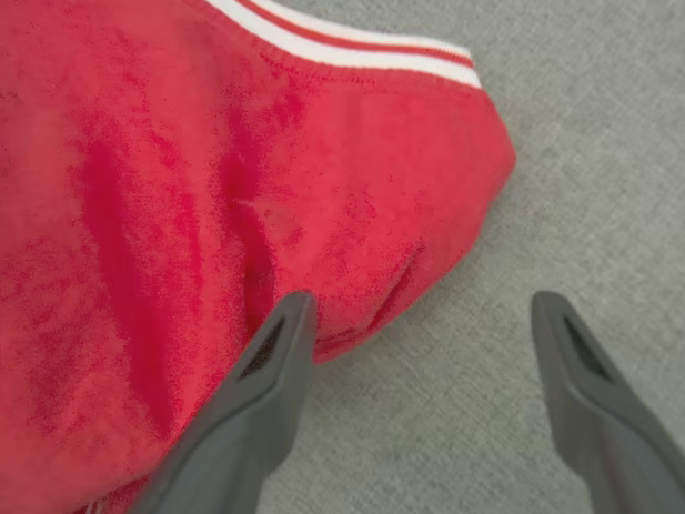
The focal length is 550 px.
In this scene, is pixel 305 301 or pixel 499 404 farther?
pixel 499 404

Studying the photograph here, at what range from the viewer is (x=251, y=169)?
150 mm

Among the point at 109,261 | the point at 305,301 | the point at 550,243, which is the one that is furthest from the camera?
the point at 550,243

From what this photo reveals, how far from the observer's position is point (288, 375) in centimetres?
9.0

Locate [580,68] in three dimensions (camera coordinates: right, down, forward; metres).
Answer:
(0.081, -0.065, 0.178)

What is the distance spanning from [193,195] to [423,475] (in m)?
0.096

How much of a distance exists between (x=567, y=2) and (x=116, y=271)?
171mm

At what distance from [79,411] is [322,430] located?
0.200 ft

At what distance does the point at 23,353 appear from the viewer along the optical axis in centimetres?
12.0

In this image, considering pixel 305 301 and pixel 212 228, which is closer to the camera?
pixel 305 301

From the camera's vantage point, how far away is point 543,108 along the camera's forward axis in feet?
0.569

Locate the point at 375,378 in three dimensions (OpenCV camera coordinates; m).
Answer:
(0.010, 0.035, 0.154)

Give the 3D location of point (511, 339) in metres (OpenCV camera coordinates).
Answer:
(0.050, 0.024, 0.154)

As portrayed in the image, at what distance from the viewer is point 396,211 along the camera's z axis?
14.2 centimetres

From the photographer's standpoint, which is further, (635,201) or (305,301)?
(635,201)

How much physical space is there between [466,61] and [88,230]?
0.114 metres

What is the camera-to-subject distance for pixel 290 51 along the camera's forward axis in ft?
0.567

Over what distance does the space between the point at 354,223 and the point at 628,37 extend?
126mm

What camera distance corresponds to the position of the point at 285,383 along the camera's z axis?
0.089m

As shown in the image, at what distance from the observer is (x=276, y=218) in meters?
0.142

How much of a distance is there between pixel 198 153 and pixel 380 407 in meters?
0.083

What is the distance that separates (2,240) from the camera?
0.123 m

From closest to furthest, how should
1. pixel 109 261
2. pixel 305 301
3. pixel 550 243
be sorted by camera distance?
pixel 305 301 < pixel 109 261 < pixel 550 243
